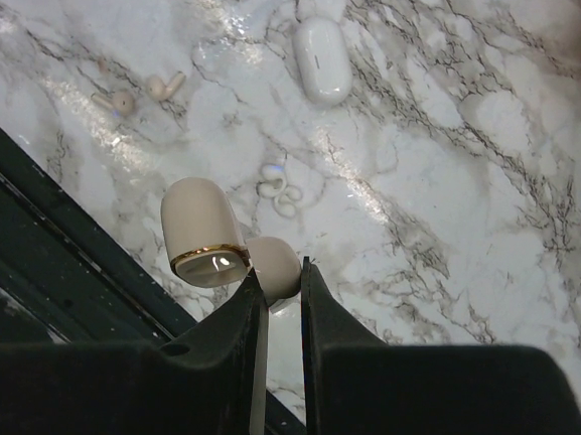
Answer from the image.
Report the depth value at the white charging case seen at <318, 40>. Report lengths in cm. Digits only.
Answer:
29.9
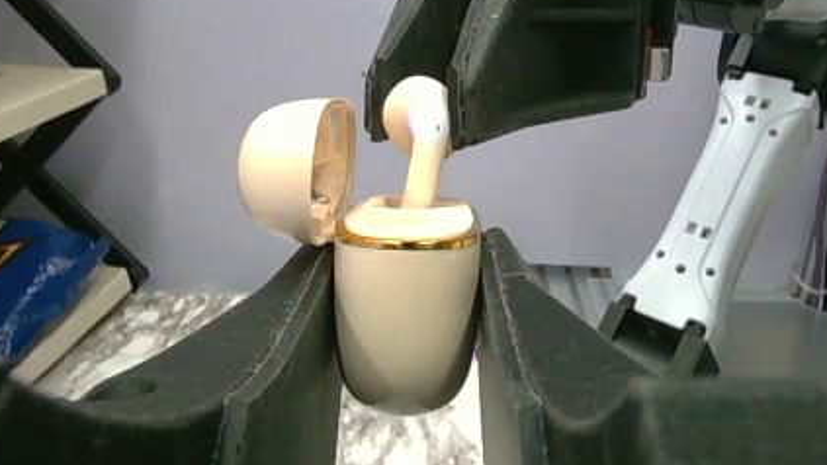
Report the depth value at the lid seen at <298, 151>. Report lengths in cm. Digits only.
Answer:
11.9
